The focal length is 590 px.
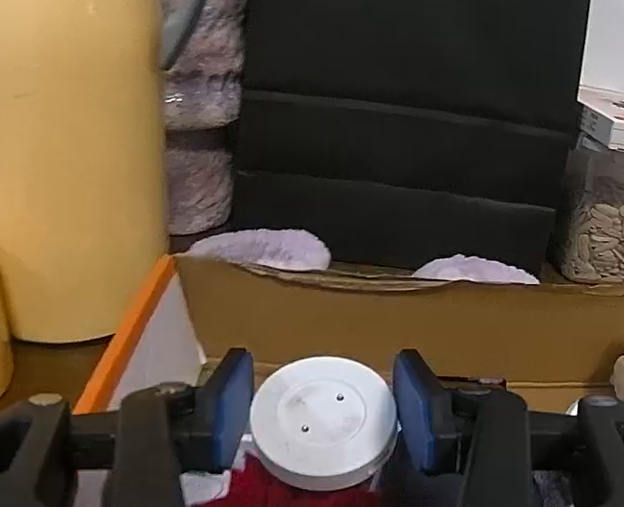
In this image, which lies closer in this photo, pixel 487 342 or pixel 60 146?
pixel 60 146

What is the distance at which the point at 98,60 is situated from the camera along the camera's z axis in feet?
0.920

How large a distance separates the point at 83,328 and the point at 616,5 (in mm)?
525

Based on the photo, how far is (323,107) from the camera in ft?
1.403

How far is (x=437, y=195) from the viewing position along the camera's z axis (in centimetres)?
44.0

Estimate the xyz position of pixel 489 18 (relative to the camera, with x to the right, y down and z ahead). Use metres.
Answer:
(0.128, -0.169, 0.382)

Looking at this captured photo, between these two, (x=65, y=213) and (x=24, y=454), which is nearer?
(x=24, y=454)

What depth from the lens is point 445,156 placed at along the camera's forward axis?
429mm

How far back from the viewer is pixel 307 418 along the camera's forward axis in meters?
0.135

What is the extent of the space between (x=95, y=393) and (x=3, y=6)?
205 mm

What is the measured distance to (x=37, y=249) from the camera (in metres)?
0.302

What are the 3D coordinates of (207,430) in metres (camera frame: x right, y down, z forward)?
(-0.018, 0.032, 0.099)

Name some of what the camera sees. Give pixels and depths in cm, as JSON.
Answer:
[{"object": "yellow thermos", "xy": [57, 100], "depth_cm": 27.7}, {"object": "flat silver lid", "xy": [323, 425], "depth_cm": 13.4}, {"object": "black paper bag", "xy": [417, 53], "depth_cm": 40.3}, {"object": "orange-edged cardboard box", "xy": [449, 327], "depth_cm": 30.8}]

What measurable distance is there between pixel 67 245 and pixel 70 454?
24.1cm

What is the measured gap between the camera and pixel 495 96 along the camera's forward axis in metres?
0.404

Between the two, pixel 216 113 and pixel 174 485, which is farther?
pixel 216 113

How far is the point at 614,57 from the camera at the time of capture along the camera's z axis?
0.482m

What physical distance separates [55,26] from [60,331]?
17.4cm
